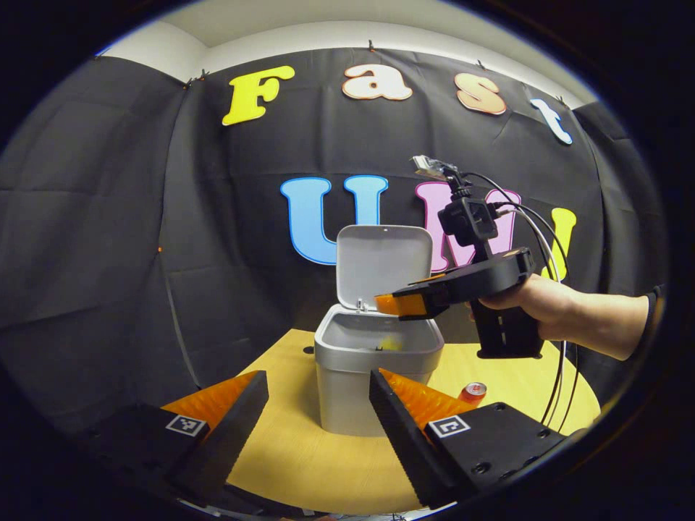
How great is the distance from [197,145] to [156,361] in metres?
0.918

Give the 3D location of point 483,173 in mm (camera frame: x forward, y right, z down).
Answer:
(593, 436, -311)

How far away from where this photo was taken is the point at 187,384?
668 millimetres

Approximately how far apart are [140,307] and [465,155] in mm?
1171

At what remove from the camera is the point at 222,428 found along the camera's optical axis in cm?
6.1

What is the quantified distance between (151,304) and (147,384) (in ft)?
1.194

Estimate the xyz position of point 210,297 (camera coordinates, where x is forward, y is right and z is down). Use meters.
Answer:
(0.754, -0.515, 0.156)

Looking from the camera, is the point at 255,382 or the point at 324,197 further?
the point at 324,197

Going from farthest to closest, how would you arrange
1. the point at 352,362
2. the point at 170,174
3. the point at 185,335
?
the point at 185,335, the point at 170,174, the point at 352,362

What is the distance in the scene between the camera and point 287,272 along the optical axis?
787mm

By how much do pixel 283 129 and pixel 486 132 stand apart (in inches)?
26.82

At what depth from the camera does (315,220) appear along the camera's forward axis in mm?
711

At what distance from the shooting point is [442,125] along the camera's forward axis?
1.884 feet

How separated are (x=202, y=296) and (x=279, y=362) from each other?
0.401 meters

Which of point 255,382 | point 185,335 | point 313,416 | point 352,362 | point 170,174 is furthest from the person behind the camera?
point 185,335

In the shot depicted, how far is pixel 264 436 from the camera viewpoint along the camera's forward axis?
0.355 meters

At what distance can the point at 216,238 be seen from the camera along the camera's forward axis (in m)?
0.739

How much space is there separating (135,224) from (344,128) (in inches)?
29.21

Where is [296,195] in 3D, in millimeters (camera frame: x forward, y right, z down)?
(695, -158, -238)

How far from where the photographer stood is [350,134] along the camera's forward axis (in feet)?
2.071

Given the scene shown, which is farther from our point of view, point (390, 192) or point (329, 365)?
point (390, 192)

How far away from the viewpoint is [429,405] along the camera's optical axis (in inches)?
3.48
